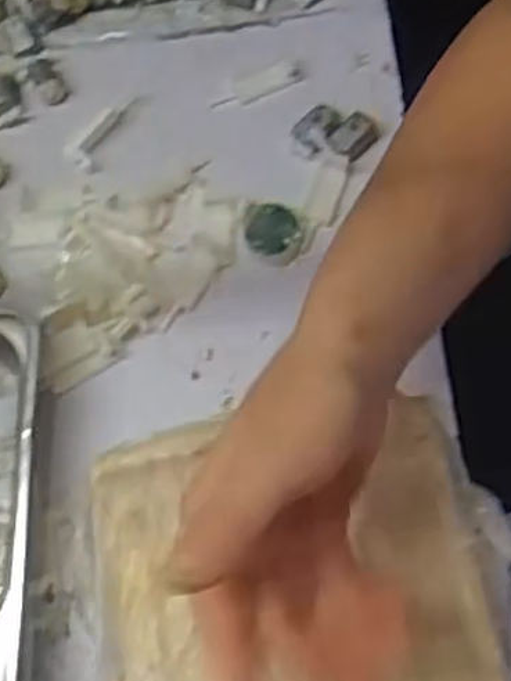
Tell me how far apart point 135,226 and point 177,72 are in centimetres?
11.6

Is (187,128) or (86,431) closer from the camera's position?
(86,431)

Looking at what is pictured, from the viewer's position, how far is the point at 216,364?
511mm

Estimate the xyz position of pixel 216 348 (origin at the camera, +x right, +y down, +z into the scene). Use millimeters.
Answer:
(-22, 3, 513)

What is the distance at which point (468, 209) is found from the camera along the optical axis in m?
0.390

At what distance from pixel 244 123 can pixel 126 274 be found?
120 mm

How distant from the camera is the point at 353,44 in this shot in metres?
0.559

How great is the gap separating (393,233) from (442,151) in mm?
52

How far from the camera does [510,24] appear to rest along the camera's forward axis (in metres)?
0.427

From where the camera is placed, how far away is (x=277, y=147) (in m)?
0.539

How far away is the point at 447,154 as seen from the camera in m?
0.392

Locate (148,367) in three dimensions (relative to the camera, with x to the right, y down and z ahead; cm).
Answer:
(-6.0, 1.3, 51.1)

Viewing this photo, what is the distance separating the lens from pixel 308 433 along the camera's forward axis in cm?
32.1

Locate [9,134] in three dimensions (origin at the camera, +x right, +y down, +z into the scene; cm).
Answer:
(-15.8, -13.2, 56.6)

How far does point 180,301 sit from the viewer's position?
516mm

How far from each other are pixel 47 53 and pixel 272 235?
0.662 ft

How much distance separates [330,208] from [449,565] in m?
0.204

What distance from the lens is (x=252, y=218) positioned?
52.0cm

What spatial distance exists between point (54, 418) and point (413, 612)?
20.9 cm
